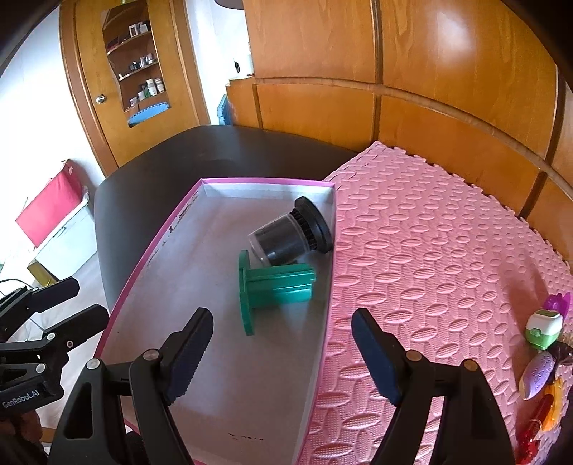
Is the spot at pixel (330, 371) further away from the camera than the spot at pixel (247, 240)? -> no
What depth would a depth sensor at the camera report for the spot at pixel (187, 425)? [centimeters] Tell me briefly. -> 12.1 centimetres or so.
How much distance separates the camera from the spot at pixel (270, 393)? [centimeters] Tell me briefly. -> It's 14.0 centimetres away.
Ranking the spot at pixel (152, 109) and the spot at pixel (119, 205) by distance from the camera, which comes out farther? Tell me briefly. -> The spot at pixel (152, 109) is deeper.
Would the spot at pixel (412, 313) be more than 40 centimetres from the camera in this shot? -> no
